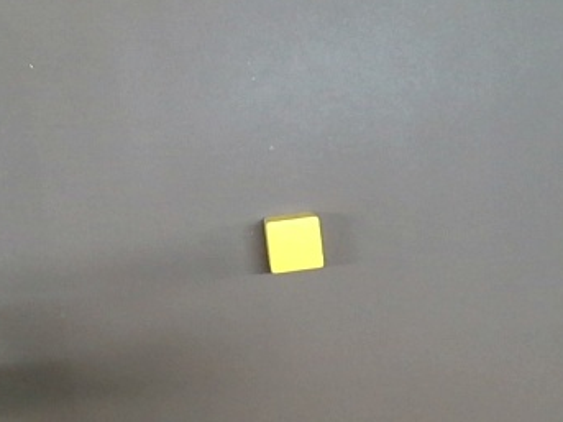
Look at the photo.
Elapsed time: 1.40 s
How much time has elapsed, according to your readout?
The elapsed time is 1.40 s.
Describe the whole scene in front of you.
I see a single bright yellow block with slightly rounded corners resting on a plain grey surface. Soft shadows fall on either side of it, and a darker shadow spreads across the lower left. The upper part of the surface catches some light, and a few tiny pale specks are scattered on it.
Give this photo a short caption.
Yellow block on a grey surface
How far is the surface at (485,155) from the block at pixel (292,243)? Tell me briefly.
About 0.213 m apart.
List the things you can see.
I can see a yellow block, a grey surface, some shadows and a few tiny pale specks.
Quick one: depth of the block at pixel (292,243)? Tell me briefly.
Roughly 0.614 m from the viewpoint.
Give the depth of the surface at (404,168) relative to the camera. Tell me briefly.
About 0.646 m from the camera.
